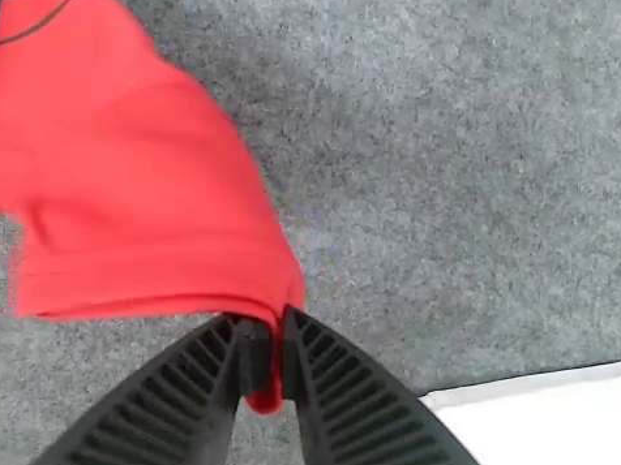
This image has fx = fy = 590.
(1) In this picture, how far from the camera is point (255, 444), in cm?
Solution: approximately 29.8cm
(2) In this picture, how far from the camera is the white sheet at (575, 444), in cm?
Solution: approximately 33.2cm
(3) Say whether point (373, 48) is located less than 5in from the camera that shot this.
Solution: no
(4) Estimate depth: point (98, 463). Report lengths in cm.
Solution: approximately 8.5cm
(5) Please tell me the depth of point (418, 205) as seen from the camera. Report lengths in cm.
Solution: approximately 31.2cm
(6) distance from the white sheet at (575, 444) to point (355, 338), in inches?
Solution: approximately 5.6in
